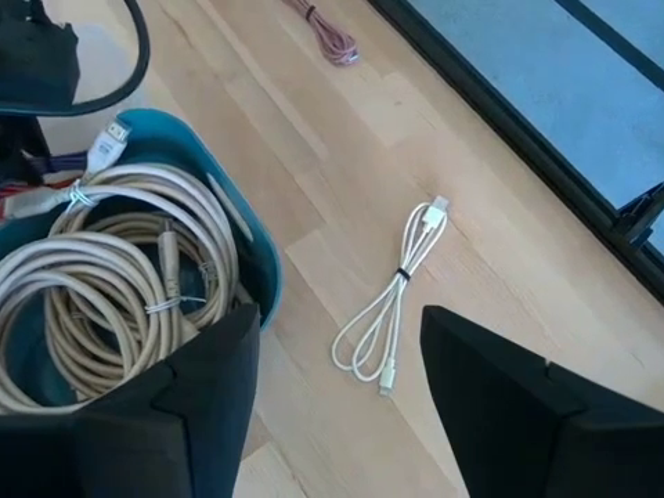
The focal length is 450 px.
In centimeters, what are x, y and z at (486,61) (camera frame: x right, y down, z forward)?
(51.6, -63.1, 154.1)

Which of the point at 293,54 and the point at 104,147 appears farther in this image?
the point at 293,54

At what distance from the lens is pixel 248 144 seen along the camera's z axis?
0.43 metres

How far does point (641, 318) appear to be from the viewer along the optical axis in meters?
0.40

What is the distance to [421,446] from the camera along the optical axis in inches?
14.07

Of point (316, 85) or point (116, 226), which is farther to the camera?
point (316, 85)

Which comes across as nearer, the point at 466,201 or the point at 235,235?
the point at 235,235

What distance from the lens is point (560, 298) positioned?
1.325ft

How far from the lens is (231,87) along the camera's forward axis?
1.481ft

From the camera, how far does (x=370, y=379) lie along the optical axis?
14.57 inches

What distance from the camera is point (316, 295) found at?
0.39 meters

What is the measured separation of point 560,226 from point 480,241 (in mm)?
78

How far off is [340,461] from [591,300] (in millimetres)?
255

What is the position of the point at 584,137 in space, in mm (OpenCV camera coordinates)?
(792, -351, 1462)

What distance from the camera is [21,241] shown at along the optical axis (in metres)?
0.33

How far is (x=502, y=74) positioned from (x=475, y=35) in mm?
179

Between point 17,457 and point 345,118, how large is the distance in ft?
1.45
